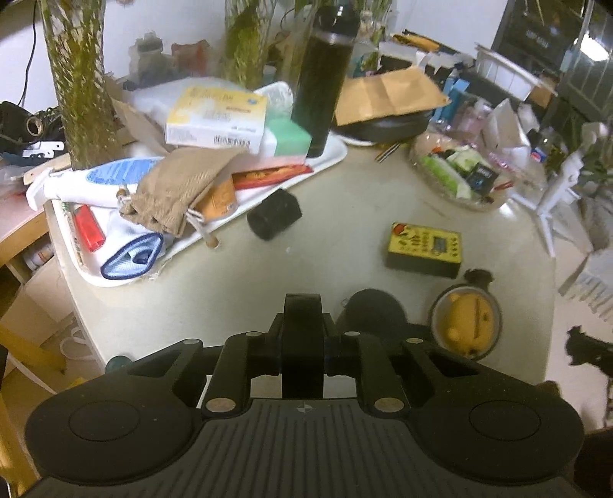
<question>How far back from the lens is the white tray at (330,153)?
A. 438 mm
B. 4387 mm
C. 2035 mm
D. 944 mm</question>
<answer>A</answer>
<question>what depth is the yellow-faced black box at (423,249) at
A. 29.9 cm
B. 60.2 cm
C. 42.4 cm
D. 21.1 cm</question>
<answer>A</answer>
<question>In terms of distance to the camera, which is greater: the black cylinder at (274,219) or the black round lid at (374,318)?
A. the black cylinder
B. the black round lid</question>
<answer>A</answer>
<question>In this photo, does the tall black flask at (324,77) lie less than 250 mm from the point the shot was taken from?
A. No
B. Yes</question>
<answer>A</answer>
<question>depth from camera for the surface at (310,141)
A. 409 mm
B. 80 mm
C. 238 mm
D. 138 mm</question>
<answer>A</answer>
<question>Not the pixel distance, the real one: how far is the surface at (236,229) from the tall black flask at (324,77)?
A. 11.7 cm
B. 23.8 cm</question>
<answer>B</answer>
